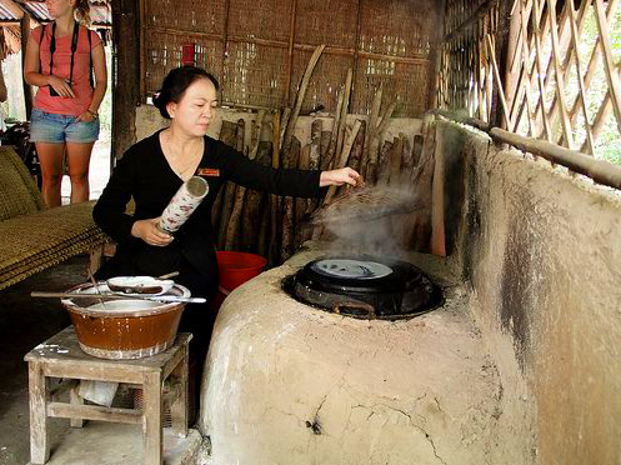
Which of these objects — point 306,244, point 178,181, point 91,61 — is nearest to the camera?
point 178,181

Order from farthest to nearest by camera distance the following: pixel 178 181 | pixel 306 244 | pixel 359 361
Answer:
pixel 306 244
pixel 178 181
pixel 359 361

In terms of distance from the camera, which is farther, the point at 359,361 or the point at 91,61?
the point at 91,61

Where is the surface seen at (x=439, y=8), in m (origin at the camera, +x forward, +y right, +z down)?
(5.29, 1.16, -2.03)

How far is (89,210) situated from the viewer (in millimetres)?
4637

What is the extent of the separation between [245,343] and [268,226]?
2.97 meters

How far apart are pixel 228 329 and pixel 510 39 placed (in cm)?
189

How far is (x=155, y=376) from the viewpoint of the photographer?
2.42 m

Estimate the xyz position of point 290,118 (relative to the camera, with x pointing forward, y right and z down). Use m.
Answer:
(5.46, -0.18, -1.05)

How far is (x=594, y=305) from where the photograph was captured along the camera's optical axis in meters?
1.44

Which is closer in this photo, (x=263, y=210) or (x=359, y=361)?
(x=359, y=361)

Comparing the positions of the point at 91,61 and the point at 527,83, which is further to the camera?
the point at 91,61

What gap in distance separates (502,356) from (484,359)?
0.12 meters

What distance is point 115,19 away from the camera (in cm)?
534

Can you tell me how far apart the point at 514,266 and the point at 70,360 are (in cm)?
179

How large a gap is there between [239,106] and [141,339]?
3.53 m

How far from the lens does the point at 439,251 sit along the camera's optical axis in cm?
386

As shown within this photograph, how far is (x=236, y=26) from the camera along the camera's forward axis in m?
5.41

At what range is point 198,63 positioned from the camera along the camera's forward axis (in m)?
5.48

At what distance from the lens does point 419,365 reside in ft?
7.67

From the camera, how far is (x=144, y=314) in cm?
235

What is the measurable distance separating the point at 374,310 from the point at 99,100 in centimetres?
317

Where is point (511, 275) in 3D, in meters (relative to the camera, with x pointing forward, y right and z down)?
(2.24, 0.76, 0.16)
